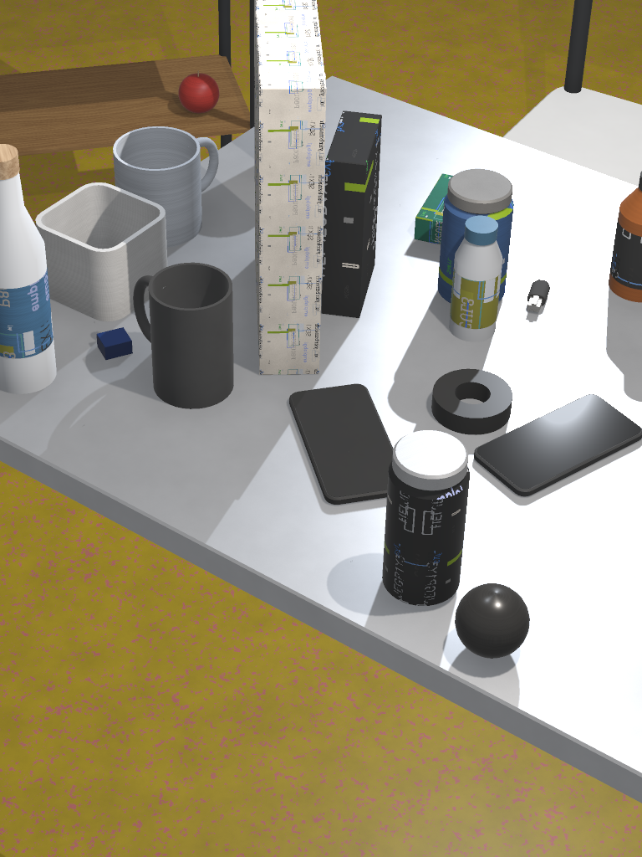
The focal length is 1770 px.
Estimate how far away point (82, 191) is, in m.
1.714
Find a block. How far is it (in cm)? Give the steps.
Location: (114, 343)
Edges: (97, 347), (131, 339)
Apparent size = √((131 − 97)² + (347 − 339)²) = 35 px
Real size ≈ 3.2 cm
Distance = focal length × real size ÷ apparent size = 1770 × 3.2 ÷ 35 = 161.8 cm
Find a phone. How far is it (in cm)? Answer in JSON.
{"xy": [557, 444], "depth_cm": 154.0}
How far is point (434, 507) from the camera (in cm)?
132.1
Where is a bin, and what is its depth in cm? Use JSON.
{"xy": [102, 270], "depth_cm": 164.4}
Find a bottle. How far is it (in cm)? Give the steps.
Location: (476, 281)
Edges: (471, 340), (482, 216)
Apparent size = √((482 − 471)² + (340 − 216)²) = 124 px
Real size ≈ 12.1 cm
Distance = focal length × real size ÷ apparent size = 1770 × 12.1 ÷ 124 = 172.7 cm
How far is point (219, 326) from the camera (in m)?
1.537
